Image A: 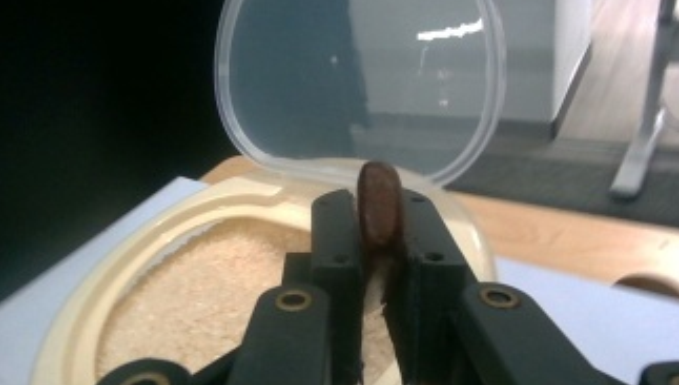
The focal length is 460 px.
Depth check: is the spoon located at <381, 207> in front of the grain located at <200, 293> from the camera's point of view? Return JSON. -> {"answer": true}
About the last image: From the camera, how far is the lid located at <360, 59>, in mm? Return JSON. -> {"answer_mm": 215}
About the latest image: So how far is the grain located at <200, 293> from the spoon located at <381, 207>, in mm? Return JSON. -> {"answer_mm": 164}
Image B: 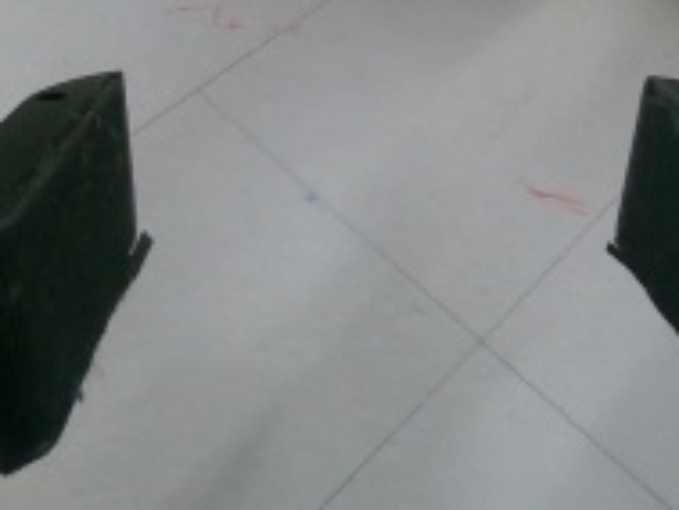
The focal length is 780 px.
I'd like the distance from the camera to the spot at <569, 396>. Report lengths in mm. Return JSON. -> {"answer_mm": 161}
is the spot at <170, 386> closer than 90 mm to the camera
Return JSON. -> {"answer": false}
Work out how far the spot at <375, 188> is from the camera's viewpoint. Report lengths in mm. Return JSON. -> {"answer_mm": 182}
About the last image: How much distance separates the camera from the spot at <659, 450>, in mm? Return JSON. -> {"answer_mm": 157}
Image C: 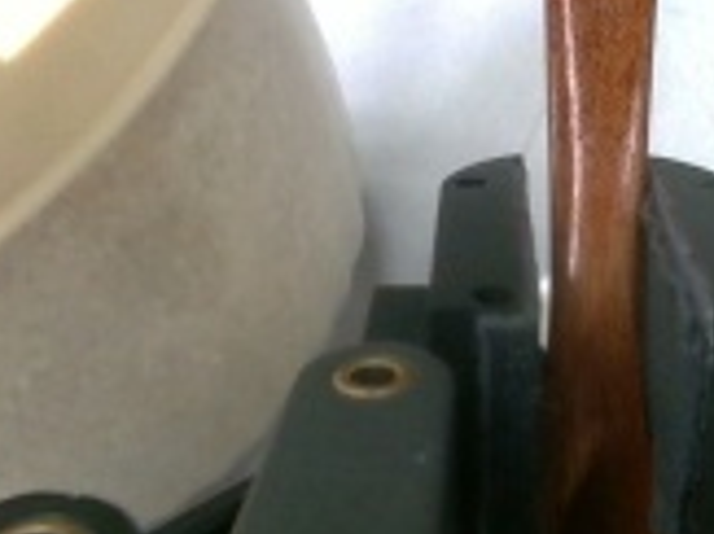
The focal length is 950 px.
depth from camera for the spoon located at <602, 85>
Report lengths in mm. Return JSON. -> {"answer_mm": 97}
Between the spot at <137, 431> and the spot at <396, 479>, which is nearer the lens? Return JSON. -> {"answer": "spot at <396, 479>"}
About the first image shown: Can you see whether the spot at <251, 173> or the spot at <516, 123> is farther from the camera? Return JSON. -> {"answer": "spot at <516, 123>"}
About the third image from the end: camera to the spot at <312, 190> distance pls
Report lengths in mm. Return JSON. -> {"answer_mm": 245}
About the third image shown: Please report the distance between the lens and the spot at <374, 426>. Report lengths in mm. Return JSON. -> {"answer_mm": 76}
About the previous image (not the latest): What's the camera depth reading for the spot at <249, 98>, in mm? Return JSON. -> {"answer_mm": 192}
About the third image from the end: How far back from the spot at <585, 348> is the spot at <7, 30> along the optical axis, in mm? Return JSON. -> {"answer_mm": 675}
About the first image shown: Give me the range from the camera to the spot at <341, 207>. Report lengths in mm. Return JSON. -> {"answer_mm": 104}
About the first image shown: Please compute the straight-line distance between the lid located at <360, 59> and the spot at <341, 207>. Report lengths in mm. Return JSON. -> {"answer_mm": 129}
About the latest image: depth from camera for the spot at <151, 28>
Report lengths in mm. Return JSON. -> {"answer_mm": 131}
